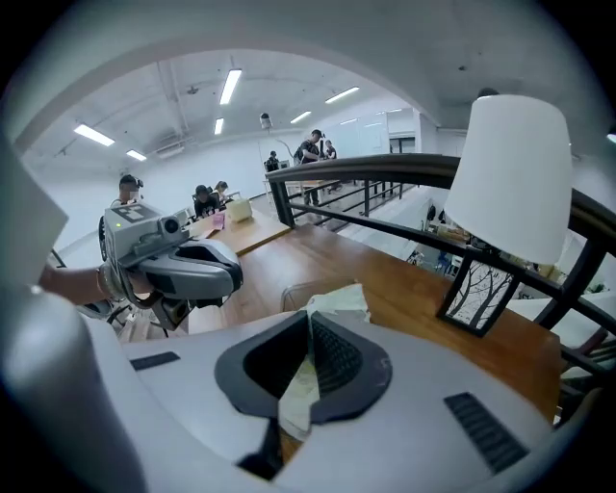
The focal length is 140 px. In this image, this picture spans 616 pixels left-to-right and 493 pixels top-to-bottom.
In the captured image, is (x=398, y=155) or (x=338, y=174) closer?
(x=398, y=155)

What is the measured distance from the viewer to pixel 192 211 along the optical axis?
13.360 feet

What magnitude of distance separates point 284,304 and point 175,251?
0.26 metres

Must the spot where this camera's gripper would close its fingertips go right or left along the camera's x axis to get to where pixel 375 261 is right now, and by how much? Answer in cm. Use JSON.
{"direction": "right", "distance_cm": 19.0}

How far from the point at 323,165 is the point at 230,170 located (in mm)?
5242

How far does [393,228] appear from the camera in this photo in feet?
1.44

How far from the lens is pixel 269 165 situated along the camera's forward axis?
357.9cm

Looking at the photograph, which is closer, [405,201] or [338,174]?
[338,174]

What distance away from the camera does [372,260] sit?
0.40 m

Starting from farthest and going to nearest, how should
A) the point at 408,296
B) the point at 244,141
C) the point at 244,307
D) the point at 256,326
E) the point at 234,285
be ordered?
the point at 244,141 > the point at 244,307 > the point at 408,296 > the point at 234,285 > the point at 256,326

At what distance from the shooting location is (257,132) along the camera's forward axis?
4375mm

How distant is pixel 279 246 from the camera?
569 mm

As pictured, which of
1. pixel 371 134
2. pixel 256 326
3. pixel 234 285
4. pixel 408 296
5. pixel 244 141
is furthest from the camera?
pixel 244 141

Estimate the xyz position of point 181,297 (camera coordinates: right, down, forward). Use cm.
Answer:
(-10.6, 4.4, 9.2)

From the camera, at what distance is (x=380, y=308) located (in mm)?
269

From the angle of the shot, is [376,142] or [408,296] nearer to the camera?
[408,296]

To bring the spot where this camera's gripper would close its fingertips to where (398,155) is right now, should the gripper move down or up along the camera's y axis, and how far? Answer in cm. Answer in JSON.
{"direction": "up", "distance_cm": 28.0}

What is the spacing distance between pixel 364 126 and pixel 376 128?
0.38 m

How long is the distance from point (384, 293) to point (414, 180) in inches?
11.40

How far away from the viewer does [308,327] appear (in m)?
0.10

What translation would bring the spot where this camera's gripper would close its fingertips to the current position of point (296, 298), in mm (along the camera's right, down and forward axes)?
(-26, 82, 228)

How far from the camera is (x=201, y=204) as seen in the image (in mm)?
1933

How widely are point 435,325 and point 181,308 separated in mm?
393

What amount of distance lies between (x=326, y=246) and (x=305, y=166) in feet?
1.27

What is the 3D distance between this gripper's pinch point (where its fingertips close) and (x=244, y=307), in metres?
0.30

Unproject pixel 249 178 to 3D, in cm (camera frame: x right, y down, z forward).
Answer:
(-220.8, -232.7, 478.4)

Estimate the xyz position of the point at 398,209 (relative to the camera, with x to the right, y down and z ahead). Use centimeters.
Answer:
(137.5, -52.3, 204.2)
